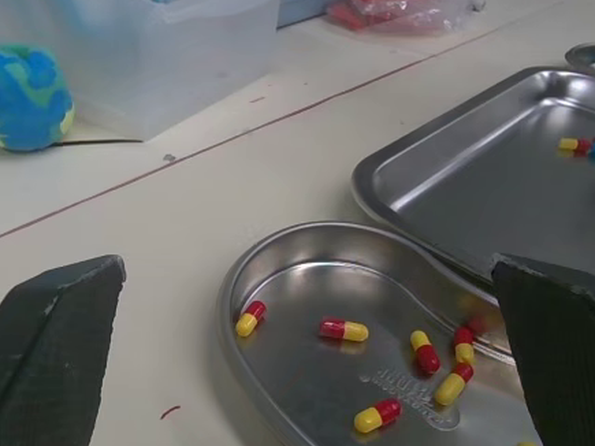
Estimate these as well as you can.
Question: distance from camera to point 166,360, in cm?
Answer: I'd say 20.8 cm.

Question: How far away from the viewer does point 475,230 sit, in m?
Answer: 0.303 m from the camera.

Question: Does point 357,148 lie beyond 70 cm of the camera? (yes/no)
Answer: no

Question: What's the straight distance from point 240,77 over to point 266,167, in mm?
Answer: About 121 mm apart.

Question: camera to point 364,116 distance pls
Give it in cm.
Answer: The camera is 40.3 cm from point 364,116.

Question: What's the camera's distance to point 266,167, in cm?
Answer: Roughly 33.4 cm.

